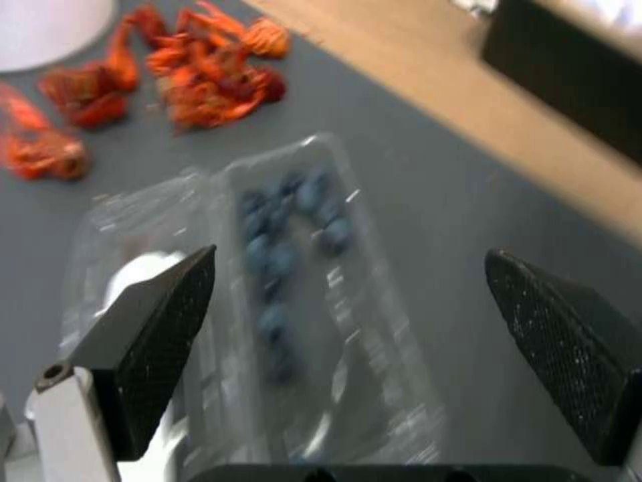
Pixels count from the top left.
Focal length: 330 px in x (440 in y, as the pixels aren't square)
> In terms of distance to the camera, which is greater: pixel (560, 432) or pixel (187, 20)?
pixel (187, 20)
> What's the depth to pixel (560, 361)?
8.4 centimeters or so.
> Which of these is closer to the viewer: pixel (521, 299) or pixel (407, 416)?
Pixel (521, 299) is in front.
